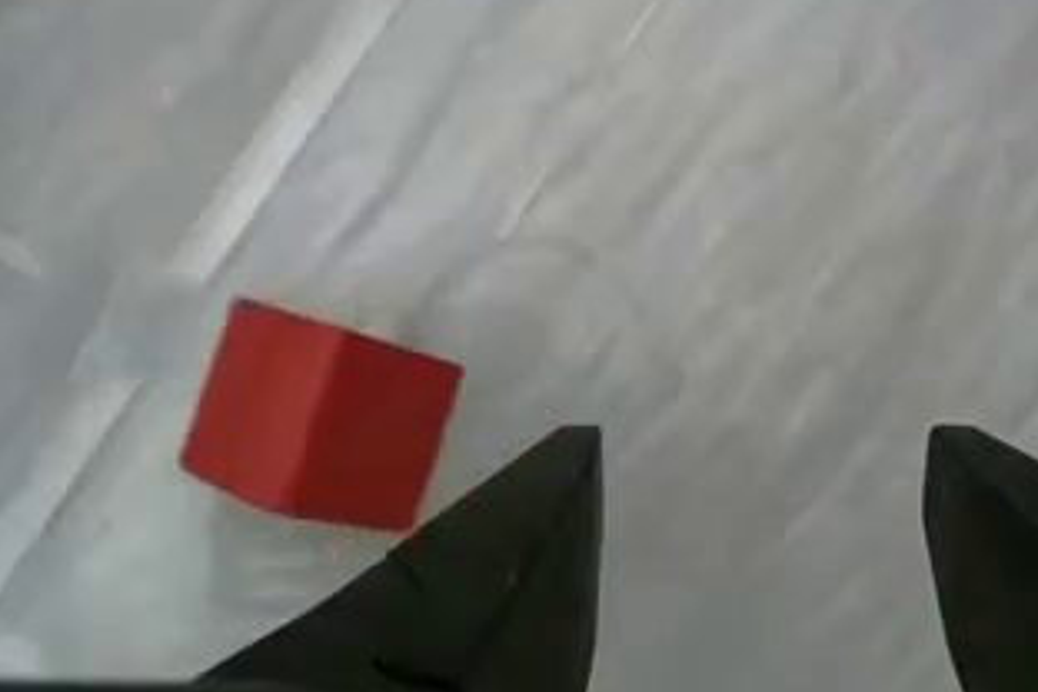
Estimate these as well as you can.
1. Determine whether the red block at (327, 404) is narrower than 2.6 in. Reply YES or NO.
YES
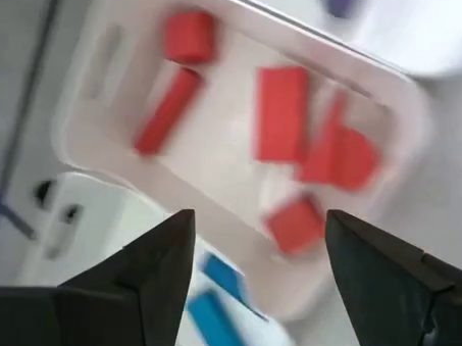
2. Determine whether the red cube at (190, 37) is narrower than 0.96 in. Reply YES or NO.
NO
